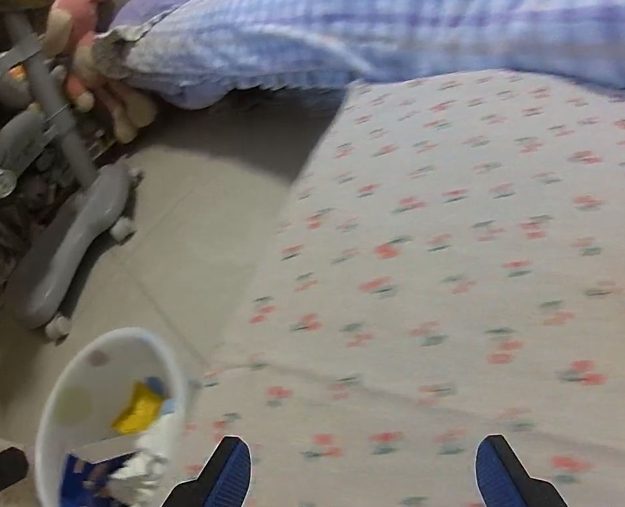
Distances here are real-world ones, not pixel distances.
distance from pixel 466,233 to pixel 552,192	6 cm.
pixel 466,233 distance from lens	23 cm.
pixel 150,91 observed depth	137 cm.
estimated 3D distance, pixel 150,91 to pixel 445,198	145 cm.
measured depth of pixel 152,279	89 cm.
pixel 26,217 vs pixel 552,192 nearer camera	Pixel 552,192.
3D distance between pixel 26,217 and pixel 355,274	166 cm.
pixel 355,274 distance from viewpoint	24 cm.
